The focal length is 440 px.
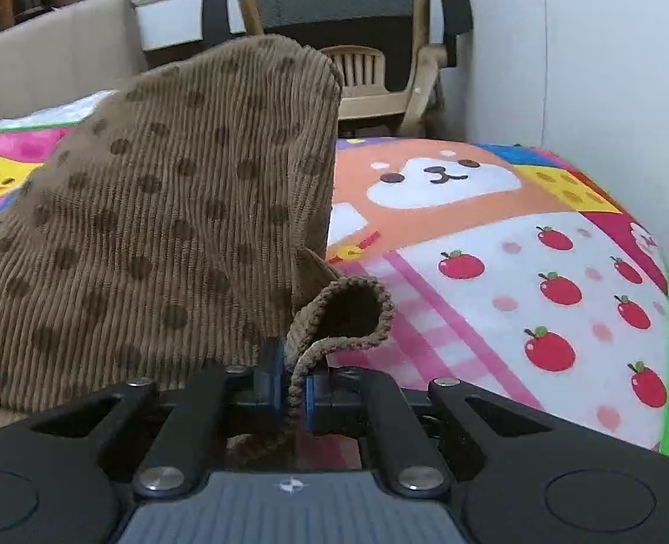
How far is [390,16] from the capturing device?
0.921 m

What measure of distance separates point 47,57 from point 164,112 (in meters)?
1.429

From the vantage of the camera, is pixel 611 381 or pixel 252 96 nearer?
pixel 252 96

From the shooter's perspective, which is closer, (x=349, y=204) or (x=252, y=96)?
(x=252, y=96)

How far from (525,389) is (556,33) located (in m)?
0.637

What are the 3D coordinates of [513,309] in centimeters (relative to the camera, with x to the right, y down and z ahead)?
(10.6, 2.3, 24.3)

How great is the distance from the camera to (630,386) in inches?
7.60

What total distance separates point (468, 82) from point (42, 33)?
134.1 centimetres

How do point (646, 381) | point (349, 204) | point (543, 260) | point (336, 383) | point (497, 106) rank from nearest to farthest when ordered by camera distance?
point (336, 383) < point (646, 381) < point (543, 260) < point (349, 204) < point (497, 106)

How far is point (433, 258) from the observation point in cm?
29.0

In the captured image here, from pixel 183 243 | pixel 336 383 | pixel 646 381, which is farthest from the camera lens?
pixel 646 381

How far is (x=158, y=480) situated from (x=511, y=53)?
91.3cm

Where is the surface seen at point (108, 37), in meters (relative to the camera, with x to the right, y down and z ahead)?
(-0.705, -0.739, 1.112)

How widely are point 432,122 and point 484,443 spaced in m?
1.126

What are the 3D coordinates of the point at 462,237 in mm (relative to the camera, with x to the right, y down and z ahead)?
(93, -24, 310)

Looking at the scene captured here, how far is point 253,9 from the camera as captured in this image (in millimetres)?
890

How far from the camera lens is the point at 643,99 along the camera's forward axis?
419 millimetres

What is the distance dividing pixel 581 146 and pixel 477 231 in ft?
1.402

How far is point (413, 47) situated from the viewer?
0.959 metres

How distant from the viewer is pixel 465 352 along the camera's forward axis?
0.717ft

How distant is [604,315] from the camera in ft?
0.785

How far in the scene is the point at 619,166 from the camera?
507 mm

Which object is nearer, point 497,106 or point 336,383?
point 336,383
